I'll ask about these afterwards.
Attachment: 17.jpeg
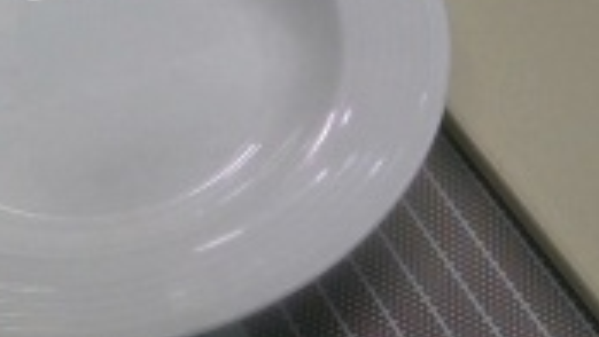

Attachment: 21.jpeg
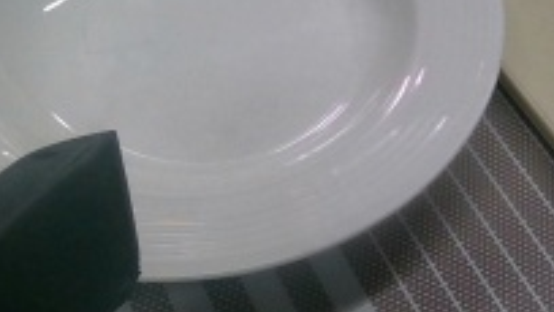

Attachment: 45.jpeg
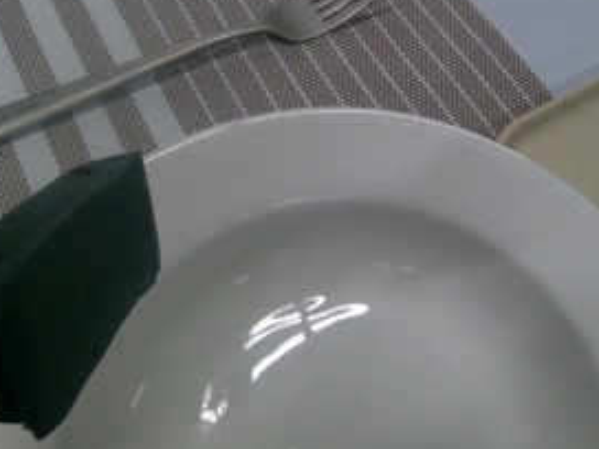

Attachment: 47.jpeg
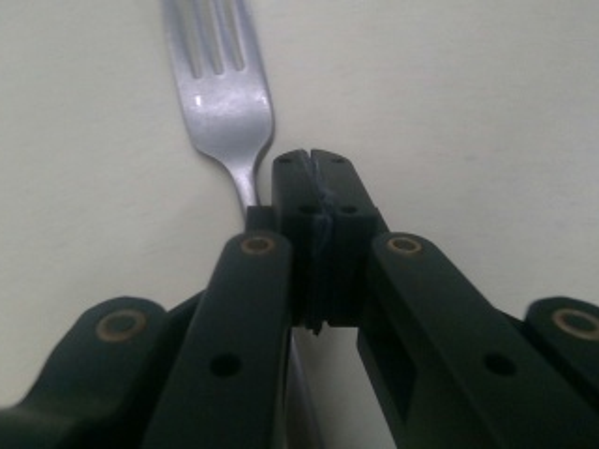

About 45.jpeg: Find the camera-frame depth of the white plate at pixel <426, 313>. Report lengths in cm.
15.9

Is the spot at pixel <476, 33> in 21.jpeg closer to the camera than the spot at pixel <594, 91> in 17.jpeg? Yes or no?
yes

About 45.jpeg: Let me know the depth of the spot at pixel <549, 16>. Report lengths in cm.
22.2

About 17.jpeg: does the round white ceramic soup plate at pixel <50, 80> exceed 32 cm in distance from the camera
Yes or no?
no

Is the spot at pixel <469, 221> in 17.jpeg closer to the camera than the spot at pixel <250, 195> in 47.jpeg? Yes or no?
no

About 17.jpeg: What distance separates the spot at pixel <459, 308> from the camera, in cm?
21.2

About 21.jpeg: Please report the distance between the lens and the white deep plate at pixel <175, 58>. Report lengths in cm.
24.0

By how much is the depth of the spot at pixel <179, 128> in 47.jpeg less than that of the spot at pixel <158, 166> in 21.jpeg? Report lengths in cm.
10.7

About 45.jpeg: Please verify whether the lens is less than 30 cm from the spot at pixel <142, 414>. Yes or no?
yes

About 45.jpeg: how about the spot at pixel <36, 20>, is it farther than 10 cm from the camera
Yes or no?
yes

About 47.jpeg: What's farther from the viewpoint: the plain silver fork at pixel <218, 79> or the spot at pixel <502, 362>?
plain silver fork at pixel <218, 79>

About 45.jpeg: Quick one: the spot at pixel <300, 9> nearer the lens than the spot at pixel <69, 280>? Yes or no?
no

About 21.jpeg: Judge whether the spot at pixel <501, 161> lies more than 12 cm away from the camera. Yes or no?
yes

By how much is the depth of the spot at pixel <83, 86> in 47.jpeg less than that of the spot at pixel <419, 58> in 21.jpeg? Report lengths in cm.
10.0

